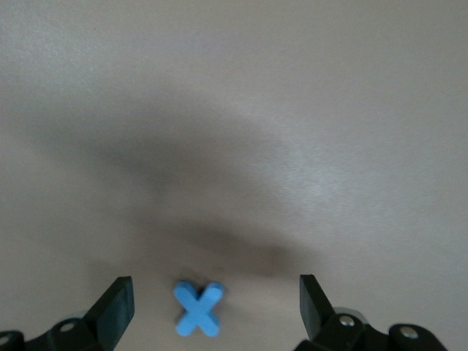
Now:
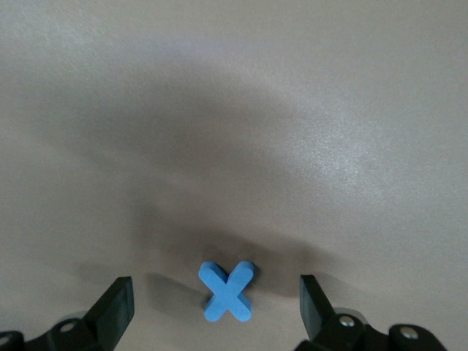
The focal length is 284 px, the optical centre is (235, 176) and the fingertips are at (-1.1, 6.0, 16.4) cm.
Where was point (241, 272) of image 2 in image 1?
[211, 291]
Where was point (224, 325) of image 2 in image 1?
[193, 339]
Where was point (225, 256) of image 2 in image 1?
[198, 276]
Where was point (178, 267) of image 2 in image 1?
[156, 284]
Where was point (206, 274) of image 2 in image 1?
[180, 292]
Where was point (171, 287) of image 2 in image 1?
[148, 302]
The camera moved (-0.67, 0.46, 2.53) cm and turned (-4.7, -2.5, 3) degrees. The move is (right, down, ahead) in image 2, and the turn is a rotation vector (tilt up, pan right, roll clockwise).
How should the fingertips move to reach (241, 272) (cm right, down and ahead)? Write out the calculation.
In image 1: (211, 291)
Lens distortion: small
With the camera's turn undone = (211, 291) rotated by (4.7, 2.5, -3) degrees = (229, 265)
Parallax in x = 229 − 241 = -12 px
Pixels from centre = 229 − 235 = -6 px
Depth = (focal length × move right − pixels from centre × move ahead) / parallax = (284 × (-0.67) − (-6) × 2.53) / (-12) = (-190.28 − (-15.18)) / (-12) = -175.1 / (-12) = 14.6 cm
Right of the camera = (x − centre x) × depth / focal length = (241 − 235) × 14.6 / 284 = 0.3 cm
Down from the camera = (y − centre y) × depth / focal length = (272 − 176) × 14.6 / 284 = 4.9 cm
From the fingertips = (right, down, depth) − fingertips = (0.3, 4.9, 14.6) − (-1.1, 6.0, 16.4) = (1.4, -1.1, -1.8) cm
Would closing now pinch that exact spot? maybe
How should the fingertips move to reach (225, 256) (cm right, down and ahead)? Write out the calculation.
In image 1: (198, 276)
Lens distortion: small
With the camera's turn undone = (198, 276) rotated by (4.7, 2.5, -3) degrees = (216, 252)
Parallax in x = 216 − 225 = -9 px, too small to triangulate
Depth ≈ 14.9 cm
Right of the camera = (x − centre x) × depth / focal length = (225 − 235) × 14.9 / 284 = -0.5 cm
Down from the camera = (y − centre y) × depth / focal length = (256 − 176) × 14.9 / 284 = 4.2 cm
From the fingertips = (right, down, depth) − fingertips = (-0.5, 4.2, 14.9) − (-1.1, 6.0, 16.4) = (0.6, -1.8, -1.5) cm
Would closing now pinch that exact spot? no
